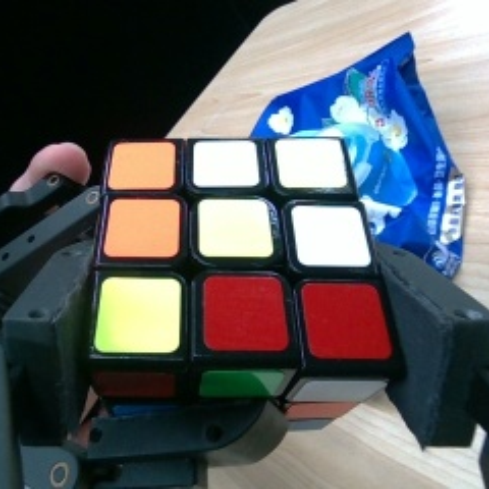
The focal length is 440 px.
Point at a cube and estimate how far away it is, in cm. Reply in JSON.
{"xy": [235, 253], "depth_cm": 8.8}
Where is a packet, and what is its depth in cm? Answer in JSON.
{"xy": [384, 143], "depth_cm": 26.2}
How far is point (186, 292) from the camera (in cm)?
8.4
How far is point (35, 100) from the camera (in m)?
1.040
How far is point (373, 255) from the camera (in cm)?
8.8
